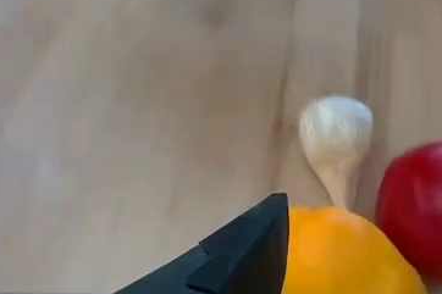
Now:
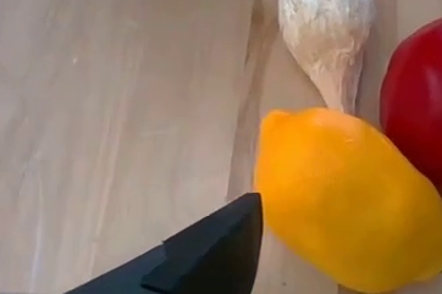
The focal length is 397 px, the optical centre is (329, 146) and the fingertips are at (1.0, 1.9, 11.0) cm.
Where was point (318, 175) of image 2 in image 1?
[330, 260]
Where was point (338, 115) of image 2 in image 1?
[346, 213]
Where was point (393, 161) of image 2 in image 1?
[388, 254]
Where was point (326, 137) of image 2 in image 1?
[337, 230]
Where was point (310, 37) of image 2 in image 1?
[325, 149]
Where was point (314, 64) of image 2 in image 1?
[325, 169]
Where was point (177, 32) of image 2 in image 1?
[212, 131]
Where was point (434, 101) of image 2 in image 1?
[419, 207]
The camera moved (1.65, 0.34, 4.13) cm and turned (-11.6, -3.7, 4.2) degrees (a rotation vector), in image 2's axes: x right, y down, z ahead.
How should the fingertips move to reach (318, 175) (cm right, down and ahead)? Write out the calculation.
Match in image 1: (330, 260)
Lens distortion: small
Corrected for the turn = (330, 260) rotated by (11.6, 3.7, -4.2) degrees = (360, 176)
Parallax in x = 360 - 318 = 42 px
Pixels from centre = 360 - 329 = 31 px
Depth = (focal length × move right - pixels from centre × move ahead) / parallax = (397 × 1.65 - 31 × 4.13) / 42 = (655.05 - 128.03) / 42 = 527.02 / 42 = 12.5 cm
Right of the camera = (x - centre x) × depth / focal length = (318 - 329) × 12.5 / 397 = -0.3 cm
Down from the camera = (y - centre y) × depth / focal length = (175 - 146) × 12.5 / 397 = 0.9 cm
From the fingertips = (right, down, depth) - fingertips = (-0.3, 0.9, 12.5) - (1.0, 1.9, 11.0) = (-1.3, -1.0, 1.5) cm
If I closed now, would that point be between the fingertips? no
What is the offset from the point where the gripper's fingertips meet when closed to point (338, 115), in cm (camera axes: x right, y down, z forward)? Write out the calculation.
Match in image 1: (346, 213)
Lens distortion: small
Corrected for the turn = (346, 213) rotated by (11.6, 3.7, -4.2) degrees = (373, 130)
Parallax in x = 373 - 338 = 35 px
Pixels from centre = 373 - 329 = 44 px
Depth = (focal length × move right - pixels from centre × move ahead) / parallax = (397 × 1.65 - 44 × 4.13) / 35 = (655.05 - 181.72) / 35 = 473.33 / 35 = 13.5 cm
Right of the camera = (x - centre x) × depth / focal length = (338 - 329) × 13.5 / 397 = 0.3 cm
Down from the camera = (y - centre y) × depth / focal length = (115 - 146) × 13.5 / 397 = -1.1 cm
From the fingertips = (right, down, depth) - fingertips = (0.3, -1.1, 13.5) - (1.0, 1.9, 11.0) = (-0.7, -3.0, 2.5) cm
If I closed now, would that point be between the fingertips? no
